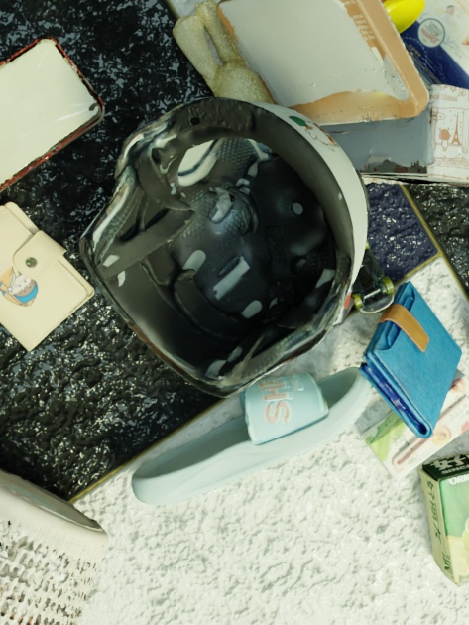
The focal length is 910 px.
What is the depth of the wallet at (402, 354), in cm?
88.1
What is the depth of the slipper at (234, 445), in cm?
85.7
